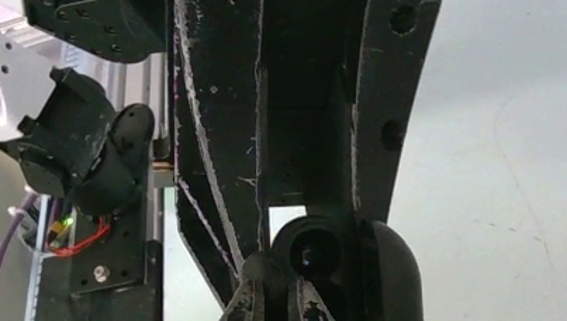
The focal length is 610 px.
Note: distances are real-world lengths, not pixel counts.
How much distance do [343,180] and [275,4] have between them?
0.053 m

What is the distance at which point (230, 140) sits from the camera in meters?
0.168

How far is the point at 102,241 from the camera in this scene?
550mm

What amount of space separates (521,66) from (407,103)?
410 millimetres

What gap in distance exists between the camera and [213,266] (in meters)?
0.207

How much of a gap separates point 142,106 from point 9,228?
178 millimetres

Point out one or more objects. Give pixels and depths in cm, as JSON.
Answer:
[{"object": "case", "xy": [390, 304], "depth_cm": 14.5}]

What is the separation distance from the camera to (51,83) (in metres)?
0.467

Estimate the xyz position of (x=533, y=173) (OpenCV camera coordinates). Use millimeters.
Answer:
(199, 11, 481)

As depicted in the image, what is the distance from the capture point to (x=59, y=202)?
0.605m

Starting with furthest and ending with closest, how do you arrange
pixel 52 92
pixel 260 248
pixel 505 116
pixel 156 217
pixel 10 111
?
pixel 156 217
pixel 505 116
pixel 52 92
pixel 10 111
pixel 260 248

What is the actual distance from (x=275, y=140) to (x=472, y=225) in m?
0.317

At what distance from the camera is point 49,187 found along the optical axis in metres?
0.498

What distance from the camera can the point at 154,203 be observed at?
57.1cm

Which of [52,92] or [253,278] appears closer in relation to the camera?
[253,278]

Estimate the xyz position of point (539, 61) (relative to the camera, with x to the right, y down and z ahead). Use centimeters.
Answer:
(22.4, -8.6, 53.9)

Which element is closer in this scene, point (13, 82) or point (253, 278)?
point (253, 278)

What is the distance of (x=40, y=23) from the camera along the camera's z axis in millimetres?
294
